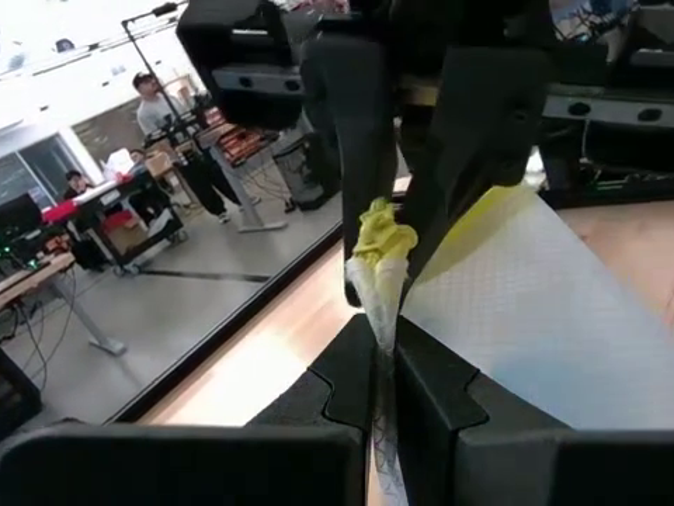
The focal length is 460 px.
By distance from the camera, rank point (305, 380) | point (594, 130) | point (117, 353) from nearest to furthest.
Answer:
point (305, 380)
point (594, 130)
point (117, 353)

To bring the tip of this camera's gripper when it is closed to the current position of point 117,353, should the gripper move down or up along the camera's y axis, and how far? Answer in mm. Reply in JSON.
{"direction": "down", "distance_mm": 671}

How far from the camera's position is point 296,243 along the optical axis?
3453 millimetres

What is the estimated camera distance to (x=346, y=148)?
14.5cm

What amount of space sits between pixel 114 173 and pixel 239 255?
169.5 centimetres

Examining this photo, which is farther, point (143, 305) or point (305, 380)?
point (143, 305)

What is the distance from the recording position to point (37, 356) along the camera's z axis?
10.237 feet

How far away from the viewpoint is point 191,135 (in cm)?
396.7

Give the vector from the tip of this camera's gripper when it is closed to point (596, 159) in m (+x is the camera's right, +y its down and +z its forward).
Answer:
(0.088, -0.055, 0.062)

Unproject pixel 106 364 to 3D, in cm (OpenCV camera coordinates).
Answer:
(-154.7, 74.8, 302.7)

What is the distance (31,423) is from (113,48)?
357.8 centimetres

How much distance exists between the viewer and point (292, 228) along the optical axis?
3.807 metres

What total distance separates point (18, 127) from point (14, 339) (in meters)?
2.345

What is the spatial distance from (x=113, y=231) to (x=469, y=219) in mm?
4663

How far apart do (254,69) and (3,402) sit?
338.8 centimetres

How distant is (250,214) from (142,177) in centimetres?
126.4

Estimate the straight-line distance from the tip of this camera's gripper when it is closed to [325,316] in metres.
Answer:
0.489

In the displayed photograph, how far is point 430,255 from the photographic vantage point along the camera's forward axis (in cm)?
14.0

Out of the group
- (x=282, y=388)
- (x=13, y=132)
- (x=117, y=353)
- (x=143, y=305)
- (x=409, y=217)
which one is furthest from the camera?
(x=13, y=132)

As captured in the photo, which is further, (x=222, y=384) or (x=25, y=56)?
(x=25, y=56)

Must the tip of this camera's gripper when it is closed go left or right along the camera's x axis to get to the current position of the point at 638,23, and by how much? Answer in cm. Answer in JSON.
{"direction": "right", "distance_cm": 7.3}

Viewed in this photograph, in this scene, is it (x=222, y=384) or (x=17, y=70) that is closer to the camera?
(x=222, y=384)

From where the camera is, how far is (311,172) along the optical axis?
3876 millimetres

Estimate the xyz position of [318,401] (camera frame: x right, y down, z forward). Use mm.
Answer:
(-3, 21, 64)

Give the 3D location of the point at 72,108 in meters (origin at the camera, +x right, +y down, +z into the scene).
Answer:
(-2.644, -1.438, 4.524)

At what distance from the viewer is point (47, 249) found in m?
3.224

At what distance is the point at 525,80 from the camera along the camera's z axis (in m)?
0.127
